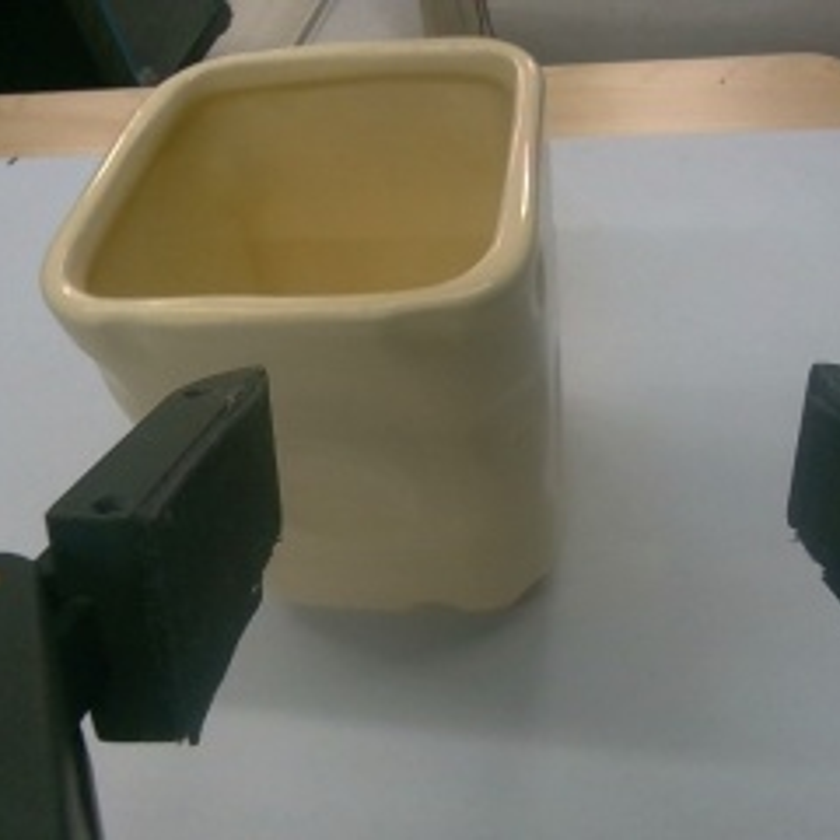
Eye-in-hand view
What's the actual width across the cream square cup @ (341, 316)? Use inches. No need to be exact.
3 in
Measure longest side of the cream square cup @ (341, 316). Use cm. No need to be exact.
13 cm
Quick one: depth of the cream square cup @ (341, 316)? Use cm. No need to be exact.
11 cm
